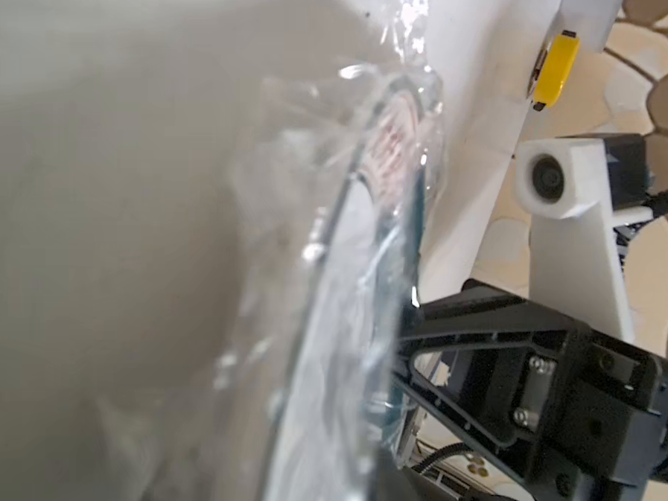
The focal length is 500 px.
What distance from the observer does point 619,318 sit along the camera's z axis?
0.840 ft

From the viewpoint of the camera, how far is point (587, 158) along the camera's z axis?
249 mm

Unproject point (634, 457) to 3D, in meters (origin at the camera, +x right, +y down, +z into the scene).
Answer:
(0.120, 0.076, 0.227)

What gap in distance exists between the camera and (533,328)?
237 millimetres

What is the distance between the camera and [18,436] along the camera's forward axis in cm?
6.5

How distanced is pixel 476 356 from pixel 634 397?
62mm

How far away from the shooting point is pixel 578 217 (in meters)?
0.26

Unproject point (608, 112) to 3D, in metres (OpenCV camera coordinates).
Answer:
(0.300, -0.146, 0.573)

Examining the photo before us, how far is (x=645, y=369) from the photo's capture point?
22.7 centimetres

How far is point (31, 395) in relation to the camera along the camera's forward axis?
64 mm

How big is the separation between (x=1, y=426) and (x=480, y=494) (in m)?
0.46

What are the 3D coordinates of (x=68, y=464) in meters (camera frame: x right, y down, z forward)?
(-0.041, 0.030, 0.077)

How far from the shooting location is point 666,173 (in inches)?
22.45

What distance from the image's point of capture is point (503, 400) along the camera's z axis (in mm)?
242
